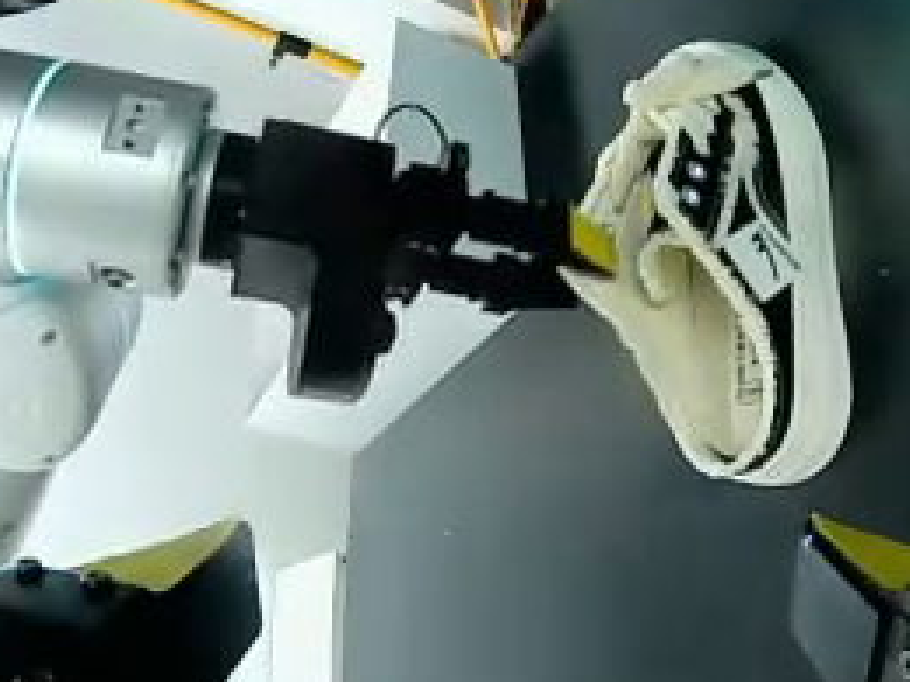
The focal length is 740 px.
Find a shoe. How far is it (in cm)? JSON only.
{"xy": [712, 194], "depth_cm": 32.9}
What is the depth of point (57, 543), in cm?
126.1
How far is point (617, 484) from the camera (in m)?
0.438
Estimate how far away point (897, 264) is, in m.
0.311
